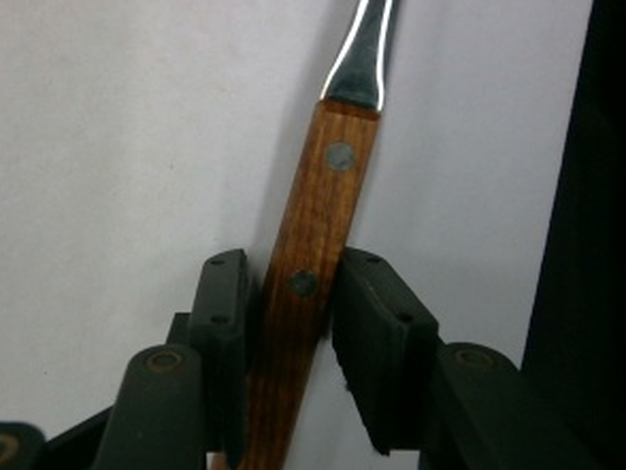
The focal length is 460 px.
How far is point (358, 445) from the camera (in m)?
0.111
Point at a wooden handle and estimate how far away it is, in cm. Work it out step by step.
Location: (320, 207)
Edge pixels: (265, 302), (324, 319)
Size in the image = sqrt((324 - 265)^2 + (319 - 302)^2) = 61 px
Real size: about 1.2 cm
Distance from the camera = focal length * real size / size in the image = 460 * 1.2 / 61 = 9.0 cm
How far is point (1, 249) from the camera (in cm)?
10.6
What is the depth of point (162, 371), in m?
0.064
